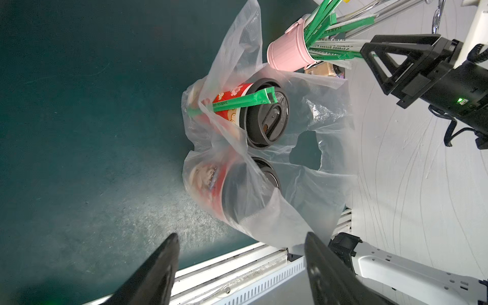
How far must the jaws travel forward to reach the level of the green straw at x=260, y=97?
Approx. 112 mm.
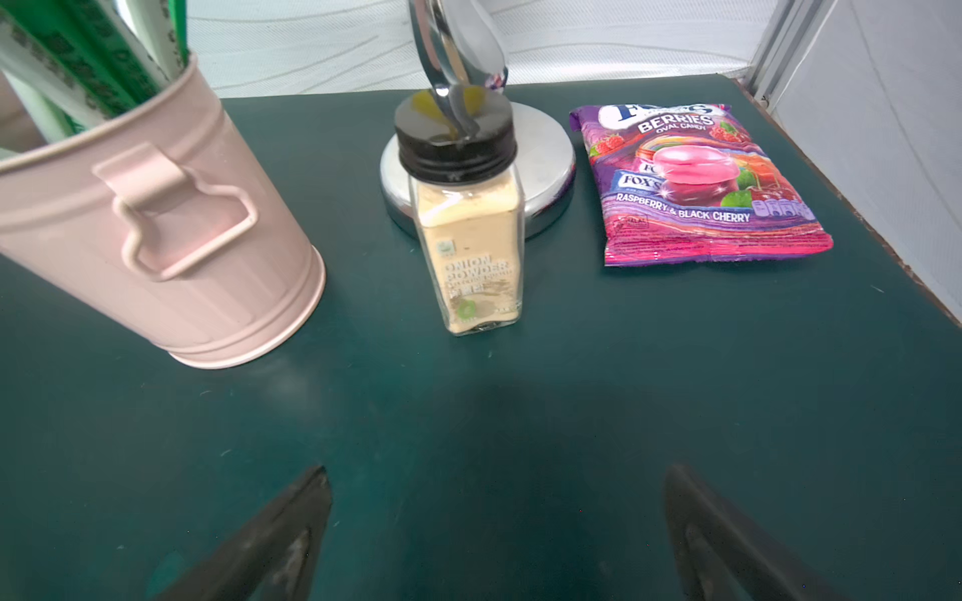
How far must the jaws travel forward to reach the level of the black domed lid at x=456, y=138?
Approx. 74 mm.
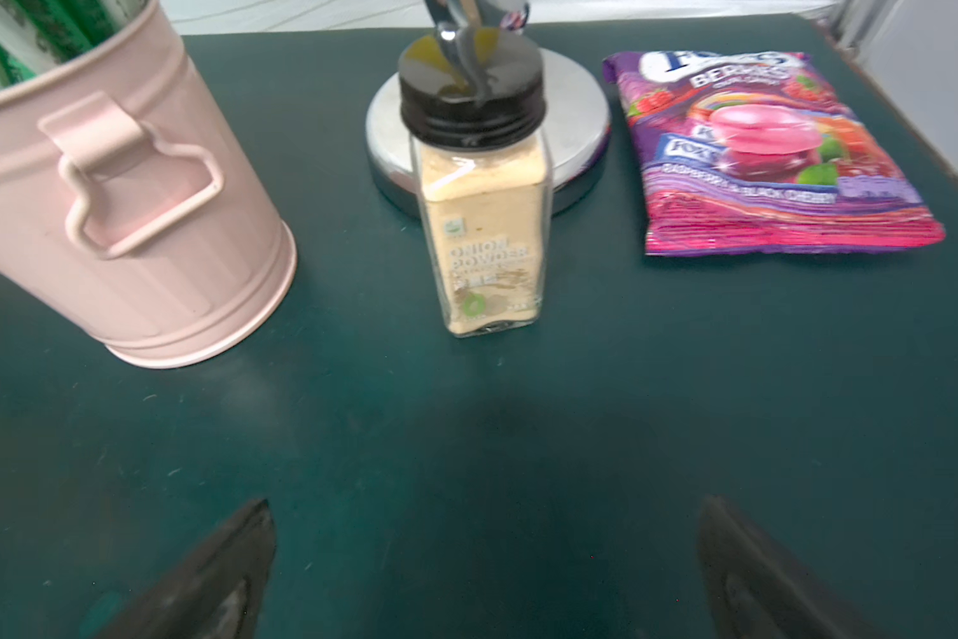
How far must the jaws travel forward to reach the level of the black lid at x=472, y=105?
Approx. 76 mm.
